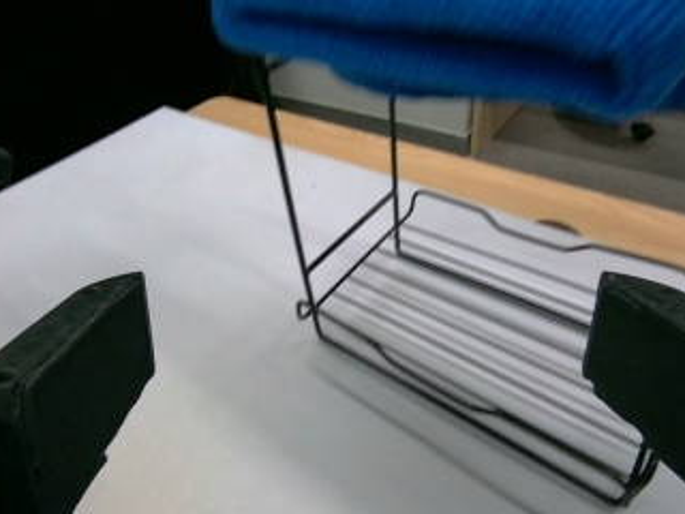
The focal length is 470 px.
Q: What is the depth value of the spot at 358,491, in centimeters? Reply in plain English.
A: The z-distance from the camera to the spot at 358,491 is 25.5 centimeters.
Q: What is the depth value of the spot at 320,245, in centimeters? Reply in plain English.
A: The z-distance from the camera to the spot at 320,245 is 41.1 centimeters.
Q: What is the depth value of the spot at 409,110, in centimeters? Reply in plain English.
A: The z-distance from the camera to the spot at 409,110 is 166.9 centimeters.
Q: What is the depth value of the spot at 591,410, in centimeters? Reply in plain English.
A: The z-distance from the camera to the spot at 591,410 is 27.6 centimeters.
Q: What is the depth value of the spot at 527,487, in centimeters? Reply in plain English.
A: The z-distance from the camera to the spot at 527,487 is 24.9 centimeters.
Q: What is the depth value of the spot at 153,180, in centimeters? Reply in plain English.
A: The z-distance from the camera to the spot at 153,180 is 52.6 centimeters.
